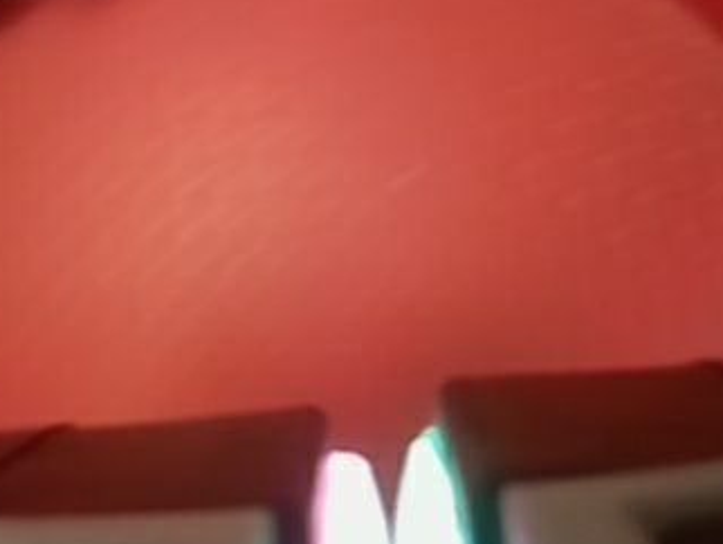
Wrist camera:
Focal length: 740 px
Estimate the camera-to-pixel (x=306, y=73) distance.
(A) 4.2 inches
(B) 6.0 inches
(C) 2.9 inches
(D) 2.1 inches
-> (B)
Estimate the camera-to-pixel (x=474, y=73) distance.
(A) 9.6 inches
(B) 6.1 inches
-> (B)
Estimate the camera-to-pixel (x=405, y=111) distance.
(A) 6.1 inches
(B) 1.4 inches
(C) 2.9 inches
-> (A)
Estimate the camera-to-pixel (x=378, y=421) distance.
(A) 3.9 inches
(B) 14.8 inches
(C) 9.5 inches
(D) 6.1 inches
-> (D)
